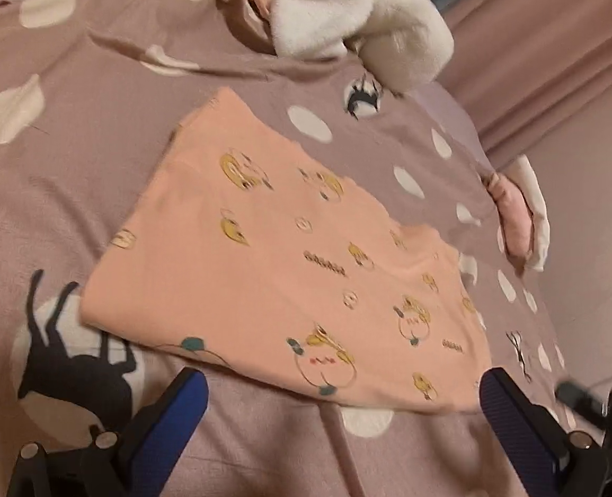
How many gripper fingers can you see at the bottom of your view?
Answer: I can see two gripper fingers.
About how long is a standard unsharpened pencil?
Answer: A standard unsharpened pencil is about 19 centimetres long.
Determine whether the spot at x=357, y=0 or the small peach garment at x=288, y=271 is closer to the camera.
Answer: the small peach garment
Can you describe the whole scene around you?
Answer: I'm looking down at a mauve bedspread patterned with pale spots and dark animal figures, with a printed peach cloth lying across the middle. A fluffy white item sits at the top, and there is something pink and white over at the right. My two blue and black gripper fingers reach in from the bottom.
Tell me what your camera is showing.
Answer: A peach-coloured cloth item with a cartoon print is lying on patterned bedding in front of my gripper.
